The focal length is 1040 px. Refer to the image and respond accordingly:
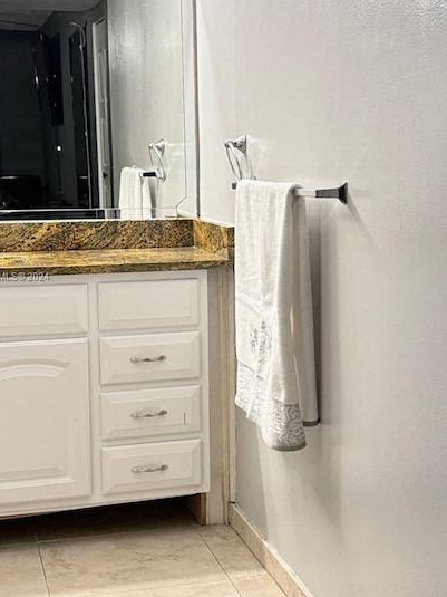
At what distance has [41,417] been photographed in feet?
9.88

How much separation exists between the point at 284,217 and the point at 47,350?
3.32ft

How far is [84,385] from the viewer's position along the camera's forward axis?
3.03 meters

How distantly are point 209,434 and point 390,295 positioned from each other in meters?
1.40

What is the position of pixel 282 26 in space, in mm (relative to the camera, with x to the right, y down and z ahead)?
(141, -649, 2472)

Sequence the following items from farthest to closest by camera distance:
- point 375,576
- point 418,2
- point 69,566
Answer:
point 69,566 > point 375,576 > point 418,2

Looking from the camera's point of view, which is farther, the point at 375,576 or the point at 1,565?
the point at 1,565

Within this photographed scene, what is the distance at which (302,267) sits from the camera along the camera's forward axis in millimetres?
2256

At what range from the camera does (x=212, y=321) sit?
10.2ft

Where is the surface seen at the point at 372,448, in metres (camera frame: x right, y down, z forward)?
(0.29, 0.29, 2.00)

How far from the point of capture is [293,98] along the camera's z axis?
2.40m

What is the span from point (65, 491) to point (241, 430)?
21.3 inches

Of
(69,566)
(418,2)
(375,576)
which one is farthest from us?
(69,566)

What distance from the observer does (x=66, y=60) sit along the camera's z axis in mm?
3355

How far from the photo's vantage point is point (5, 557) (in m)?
3.00

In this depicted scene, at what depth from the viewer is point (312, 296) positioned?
232 centimetres

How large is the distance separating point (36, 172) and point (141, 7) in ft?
2.10

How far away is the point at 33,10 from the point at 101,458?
1425 millimetres

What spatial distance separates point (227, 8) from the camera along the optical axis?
3.00 metres

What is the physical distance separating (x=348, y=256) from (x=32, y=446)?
132 cm

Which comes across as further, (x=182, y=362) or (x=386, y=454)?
(x=182, y=362)

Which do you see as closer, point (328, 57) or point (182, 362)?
point (328, 57)

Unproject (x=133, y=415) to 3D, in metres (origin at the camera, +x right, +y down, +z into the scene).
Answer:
(-0.26, 0.34, 3.07)
